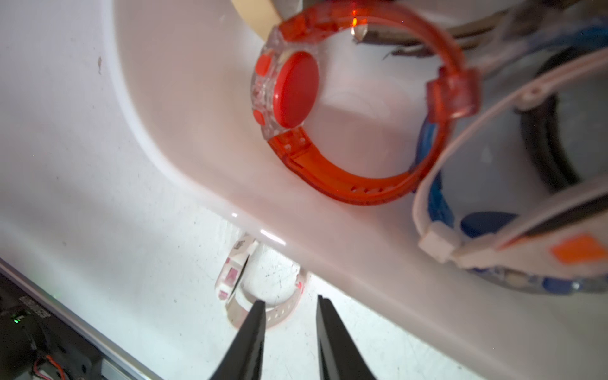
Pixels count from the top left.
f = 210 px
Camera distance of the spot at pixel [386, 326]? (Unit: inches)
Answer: 4.9 inches
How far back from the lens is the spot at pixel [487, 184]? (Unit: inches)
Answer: 3.8 inches
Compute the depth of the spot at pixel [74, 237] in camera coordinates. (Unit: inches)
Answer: 7.9 inches
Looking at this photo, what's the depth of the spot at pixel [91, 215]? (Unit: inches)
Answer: 7.3 inches
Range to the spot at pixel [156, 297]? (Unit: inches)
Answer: 7.1 inches
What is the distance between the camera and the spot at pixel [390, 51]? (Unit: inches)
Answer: 3.8 inches
